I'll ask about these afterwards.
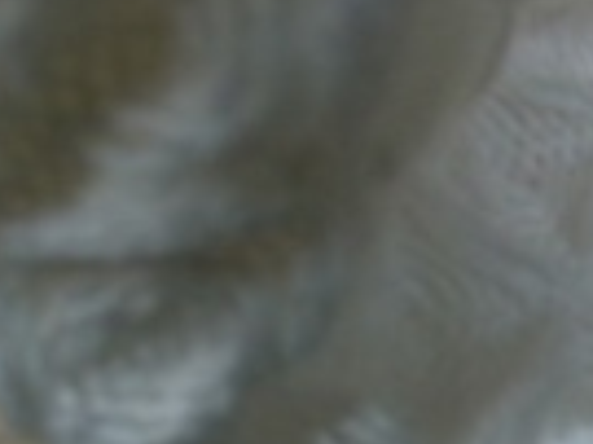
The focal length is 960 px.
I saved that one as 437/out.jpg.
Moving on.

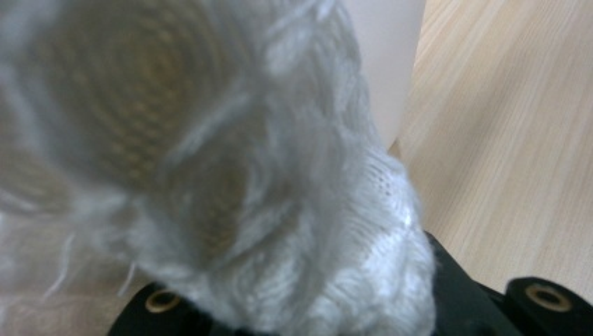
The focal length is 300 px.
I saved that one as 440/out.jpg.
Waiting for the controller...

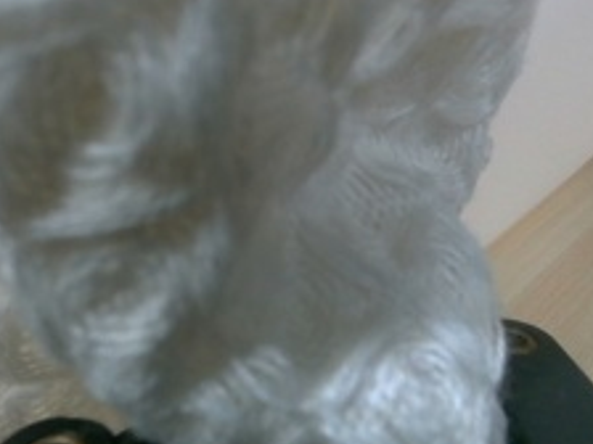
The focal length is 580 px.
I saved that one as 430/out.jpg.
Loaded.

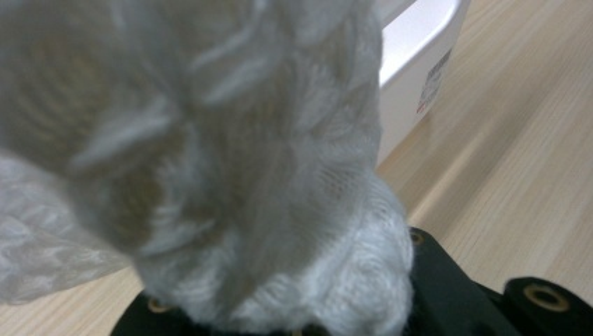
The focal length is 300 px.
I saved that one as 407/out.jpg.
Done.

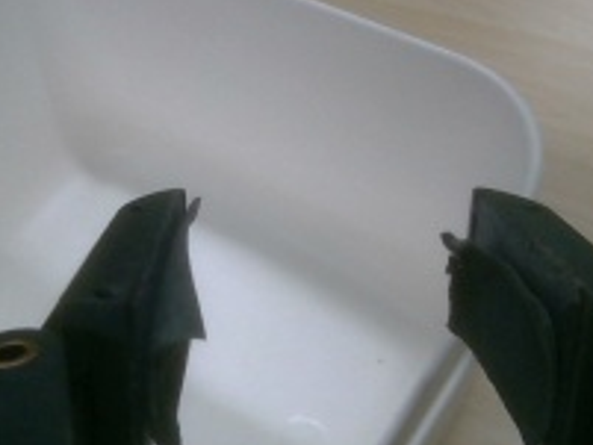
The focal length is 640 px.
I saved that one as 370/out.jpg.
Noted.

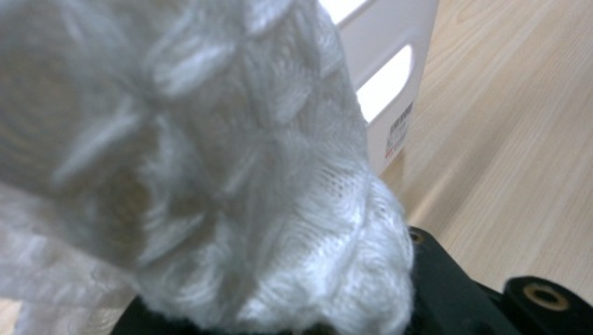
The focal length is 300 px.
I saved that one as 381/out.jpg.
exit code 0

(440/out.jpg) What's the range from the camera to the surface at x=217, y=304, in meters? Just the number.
0.062

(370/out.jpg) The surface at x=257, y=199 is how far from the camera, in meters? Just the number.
0.307

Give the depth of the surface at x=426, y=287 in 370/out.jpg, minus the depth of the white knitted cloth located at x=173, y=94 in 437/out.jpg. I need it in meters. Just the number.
0.219

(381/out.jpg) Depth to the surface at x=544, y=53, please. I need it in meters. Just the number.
0.263

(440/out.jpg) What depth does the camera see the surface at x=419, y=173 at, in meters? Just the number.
0.200

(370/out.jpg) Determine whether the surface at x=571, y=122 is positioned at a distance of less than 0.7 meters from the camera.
Yes.

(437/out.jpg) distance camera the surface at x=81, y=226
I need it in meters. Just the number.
0.062

